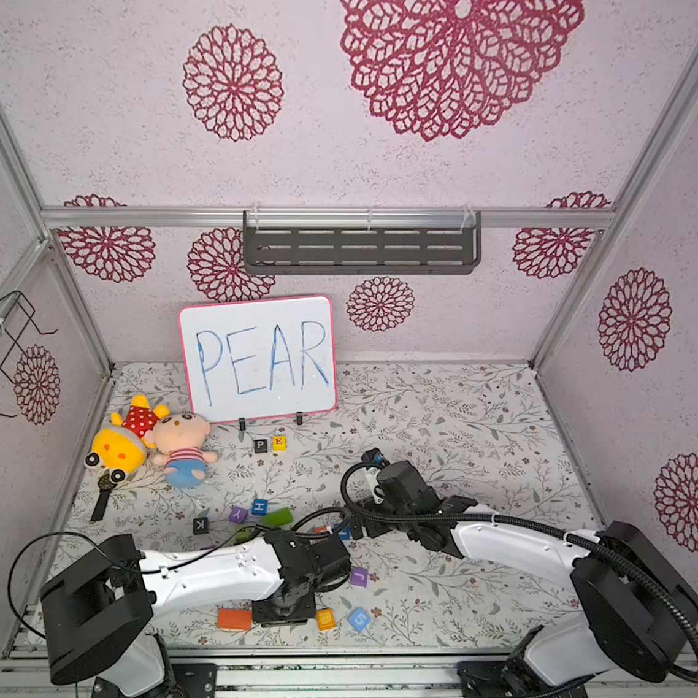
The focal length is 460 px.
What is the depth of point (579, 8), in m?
0.709
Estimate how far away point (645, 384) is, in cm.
90.7
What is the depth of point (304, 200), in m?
0.940
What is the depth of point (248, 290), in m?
1.107
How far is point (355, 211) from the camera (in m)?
0.937
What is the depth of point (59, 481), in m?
1.061
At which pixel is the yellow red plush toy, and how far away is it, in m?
(120, 448), 0.984 m
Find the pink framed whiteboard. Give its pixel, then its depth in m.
(260, 358), 1.062 m
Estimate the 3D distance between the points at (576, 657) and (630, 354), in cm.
66.8
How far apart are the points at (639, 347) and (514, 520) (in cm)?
60.3
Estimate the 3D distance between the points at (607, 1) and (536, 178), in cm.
26.6
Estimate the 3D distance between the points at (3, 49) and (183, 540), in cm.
90.4
